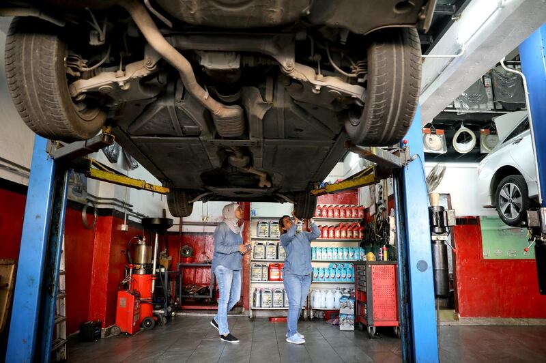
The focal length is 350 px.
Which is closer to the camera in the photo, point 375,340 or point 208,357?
point 208,357

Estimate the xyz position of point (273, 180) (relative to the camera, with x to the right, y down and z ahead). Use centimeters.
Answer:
(0, -1, 343)

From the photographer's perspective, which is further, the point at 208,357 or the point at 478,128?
the point at 478,128

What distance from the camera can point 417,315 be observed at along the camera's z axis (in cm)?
241

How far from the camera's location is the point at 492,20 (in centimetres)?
255

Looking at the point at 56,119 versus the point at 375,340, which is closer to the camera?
the point at 56,119

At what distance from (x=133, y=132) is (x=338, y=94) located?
136 cm

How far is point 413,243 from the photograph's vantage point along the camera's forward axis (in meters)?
2.51

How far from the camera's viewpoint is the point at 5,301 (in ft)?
8.49

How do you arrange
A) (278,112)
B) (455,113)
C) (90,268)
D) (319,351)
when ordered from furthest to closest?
1. (455,113)
2. (90,268)
3. (319,351)
4. (278,112)

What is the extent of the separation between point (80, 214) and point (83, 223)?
0.12 m

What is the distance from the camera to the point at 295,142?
2.46 meters

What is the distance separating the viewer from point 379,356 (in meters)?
3.59

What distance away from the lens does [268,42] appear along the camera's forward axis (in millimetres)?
1516

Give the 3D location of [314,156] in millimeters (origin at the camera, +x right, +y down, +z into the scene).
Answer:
(327, -194, 2750)

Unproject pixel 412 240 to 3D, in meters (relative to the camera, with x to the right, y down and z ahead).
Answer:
(1.00, 0.42, 2.52)

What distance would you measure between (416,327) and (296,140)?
1.51 meters

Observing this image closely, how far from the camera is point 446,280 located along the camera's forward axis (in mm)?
2574

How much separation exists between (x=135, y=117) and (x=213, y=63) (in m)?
0.80

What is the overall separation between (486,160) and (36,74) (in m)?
5.32

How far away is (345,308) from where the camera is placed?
5133mm

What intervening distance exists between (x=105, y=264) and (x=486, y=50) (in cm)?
467

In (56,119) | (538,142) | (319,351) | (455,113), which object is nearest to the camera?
(56,119)
